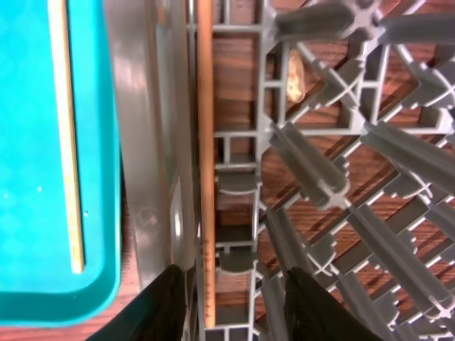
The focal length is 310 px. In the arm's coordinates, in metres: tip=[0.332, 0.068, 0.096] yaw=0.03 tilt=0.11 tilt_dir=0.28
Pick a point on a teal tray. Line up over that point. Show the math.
Teal tray: pixel (1, 252)
Where the gripper would land: (218, 173)
Error right in the picture ≈ -0.142 m
Error up in the picture ≈ -0.060 m
Picture right, in the arm's axes = (cos(yaw), sin(yaw)) = (cos(0.03), sin(0.03)) = (1.000, 0.030)
Picture up, in the arm's axes = (-sin(yaw), cos(yaw)) = (-0.030, 1.000)
Move = error right * picture right + error up * picture up = -0.142 * (1.000, 0.030) + (-0.060) * (-0.030, 1.000) = (-0.140, -0.064) m
New position = tip + move = (0.332, 0.068) + (-0.140, -0.064) = (0.192, 0.004) m
Distance to move = sqrt((-0.140)^2 + (-0.064)^2) = 0.154 m
Lined up before moving (within 0.02 m)? 0.154 >= 0.02, so no
